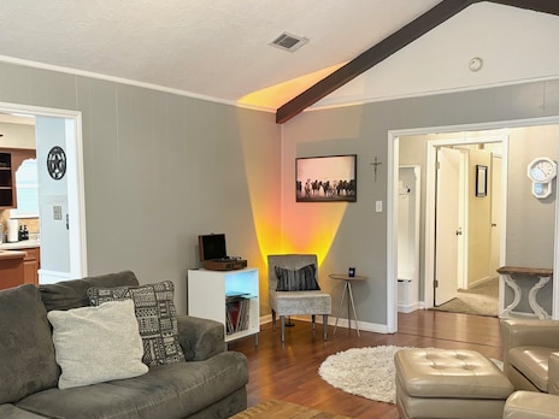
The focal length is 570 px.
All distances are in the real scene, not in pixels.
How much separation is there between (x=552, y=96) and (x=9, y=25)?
4287 millimetres

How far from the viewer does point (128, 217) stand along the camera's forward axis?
15.8 ft

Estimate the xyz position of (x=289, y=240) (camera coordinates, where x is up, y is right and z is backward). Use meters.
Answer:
(-0.37, 0.12, -6.66)

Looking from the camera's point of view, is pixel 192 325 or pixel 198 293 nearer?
pixel 192 325

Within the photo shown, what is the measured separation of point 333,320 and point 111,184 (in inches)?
120

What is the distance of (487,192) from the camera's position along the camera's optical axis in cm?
926

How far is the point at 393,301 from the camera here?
596cm

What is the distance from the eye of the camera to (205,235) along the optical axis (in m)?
5.56

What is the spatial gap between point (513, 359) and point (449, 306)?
4.04 metres

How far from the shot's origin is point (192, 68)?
4927 mm

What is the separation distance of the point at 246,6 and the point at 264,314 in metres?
3.56

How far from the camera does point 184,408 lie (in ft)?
9.41

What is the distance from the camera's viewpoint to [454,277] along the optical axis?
8.08 meters

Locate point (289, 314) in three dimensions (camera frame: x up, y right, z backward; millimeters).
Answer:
(-1038, 99, -5524)

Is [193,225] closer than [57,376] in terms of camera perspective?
No

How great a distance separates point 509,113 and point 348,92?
5.41ft

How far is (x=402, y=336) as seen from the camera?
19.1 ft

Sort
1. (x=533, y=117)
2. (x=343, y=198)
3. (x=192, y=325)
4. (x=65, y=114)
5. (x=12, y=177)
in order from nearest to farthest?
(x=192, y=325)
(x=65, y=114)
(x=533, y=117)
(x=343, y=198)
(x=12, y=177)

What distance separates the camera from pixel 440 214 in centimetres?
748

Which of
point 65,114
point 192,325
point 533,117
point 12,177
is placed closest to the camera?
point 192,325

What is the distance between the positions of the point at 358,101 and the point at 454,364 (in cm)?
341

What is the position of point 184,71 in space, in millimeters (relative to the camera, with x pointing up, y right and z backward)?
(1196, -826, -4953)
